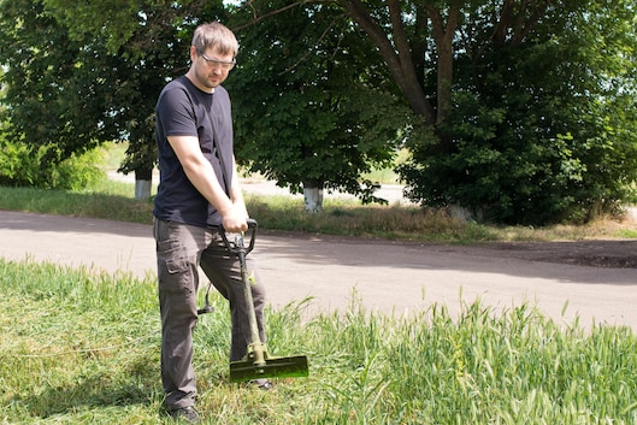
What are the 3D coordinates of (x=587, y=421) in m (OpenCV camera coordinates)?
(1.11, 0.87, 3.61)

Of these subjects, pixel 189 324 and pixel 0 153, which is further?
pixel 0 153

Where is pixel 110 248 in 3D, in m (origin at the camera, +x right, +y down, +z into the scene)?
(-3.29, 0.57, 13.61)

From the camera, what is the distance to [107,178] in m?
45.6

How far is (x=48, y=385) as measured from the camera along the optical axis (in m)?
5.29

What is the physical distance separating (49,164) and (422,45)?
16.9 metres

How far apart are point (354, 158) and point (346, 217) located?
2855 millimetres

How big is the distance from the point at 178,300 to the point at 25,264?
485cm

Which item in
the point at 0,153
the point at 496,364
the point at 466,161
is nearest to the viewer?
the point at 496,364

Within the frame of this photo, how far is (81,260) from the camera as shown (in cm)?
1173

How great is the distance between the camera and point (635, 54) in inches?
831

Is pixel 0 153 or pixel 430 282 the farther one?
pixel 0 153

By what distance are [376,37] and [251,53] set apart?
3.15m

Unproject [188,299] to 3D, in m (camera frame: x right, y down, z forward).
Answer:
(-0.70, 0.47, 4.65)

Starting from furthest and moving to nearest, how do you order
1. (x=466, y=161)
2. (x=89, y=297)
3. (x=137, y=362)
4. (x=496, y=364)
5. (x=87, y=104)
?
(x=87, y=104)
(x=466, y=161)
(x=89, y=297)
(x=137, y=362)
(x=496, y=364)

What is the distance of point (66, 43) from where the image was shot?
86.0 feet

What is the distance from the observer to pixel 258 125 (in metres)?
20.6

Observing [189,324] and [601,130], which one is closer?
[189,324]

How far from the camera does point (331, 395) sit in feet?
15.1

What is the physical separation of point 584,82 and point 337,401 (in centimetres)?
1682

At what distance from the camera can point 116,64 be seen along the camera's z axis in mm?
25108

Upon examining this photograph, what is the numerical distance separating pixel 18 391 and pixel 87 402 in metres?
0.55

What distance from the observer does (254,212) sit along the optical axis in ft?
67.7
